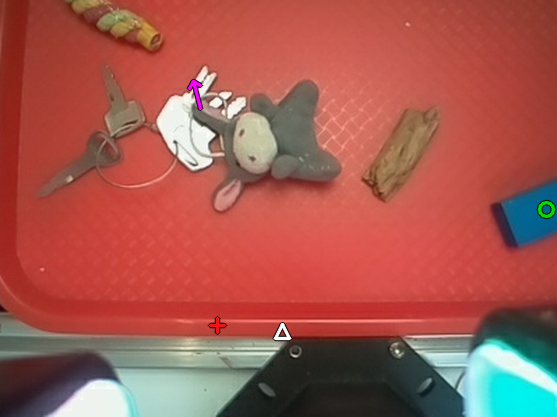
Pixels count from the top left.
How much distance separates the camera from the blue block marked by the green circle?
Around 0.272 meters.

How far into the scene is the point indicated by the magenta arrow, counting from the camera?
That's 0.294 meters.

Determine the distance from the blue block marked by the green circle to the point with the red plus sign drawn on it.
Roughly 0.212 meters.

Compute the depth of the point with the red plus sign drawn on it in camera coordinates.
Looks like 0.268 meters.

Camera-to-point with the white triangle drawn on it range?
Looks like 0.266 meters.

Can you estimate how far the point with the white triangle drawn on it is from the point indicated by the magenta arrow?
The distance is about 0.164 meters.

